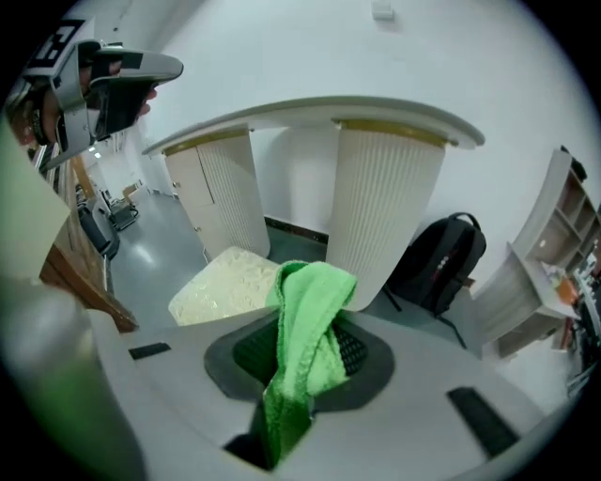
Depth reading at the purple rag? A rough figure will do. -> not visible
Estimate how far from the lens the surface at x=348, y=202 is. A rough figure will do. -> about 36 centimeters
